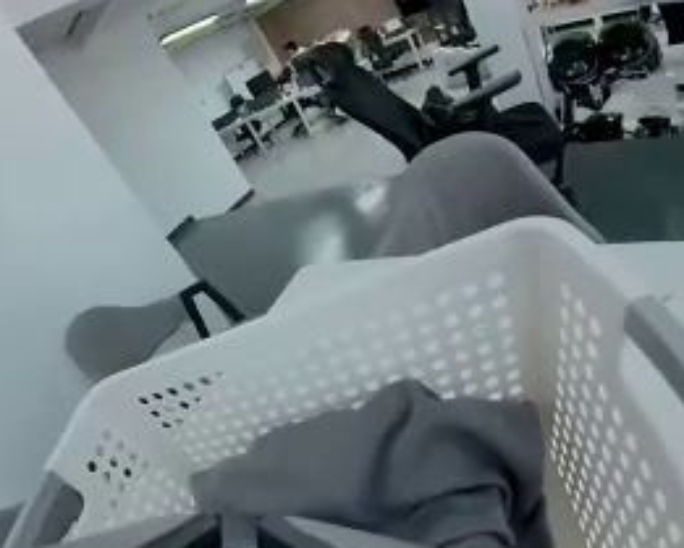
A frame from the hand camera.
How far is it from pixel (407,502) over to the grey garment at pixel (404,457) in millimetres? Number only. Answer: 29
please estimate depth for the grey garment at pixel (404,457)
Answer in millimetres. Number only. Answer: 232
Say which is nearer to the lens: pixel (583,61) or pixel (528,391). Answer: pixel (528,391)
Pixel (407,502) vs pixel (551,90), which is nearer the lens? Answer: pixel (407,502)
Camera-wise, pixel (572,391) or pixel (145,234), which is closer? Answer: pixel (572,391)
distance camera pixel (43,289)
Answer in millimetres. Number only. Answer: 995
